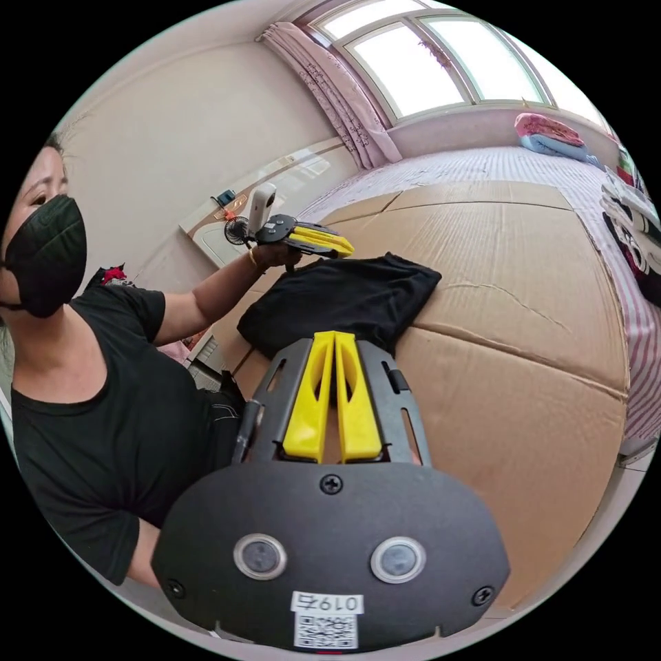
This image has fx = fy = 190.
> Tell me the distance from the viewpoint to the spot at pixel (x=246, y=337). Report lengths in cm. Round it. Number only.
62
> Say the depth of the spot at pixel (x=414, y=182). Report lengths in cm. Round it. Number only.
105
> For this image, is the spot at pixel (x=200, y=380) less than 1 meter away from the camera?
Nope
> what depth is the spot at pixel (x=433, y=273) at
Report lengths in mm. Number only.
365
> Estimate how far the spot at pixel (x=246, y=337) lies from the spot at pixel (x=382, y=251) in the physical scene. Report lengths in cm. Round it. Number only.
53
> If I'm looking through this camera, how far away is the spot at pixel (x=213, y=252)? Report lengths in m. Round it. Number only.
1.54
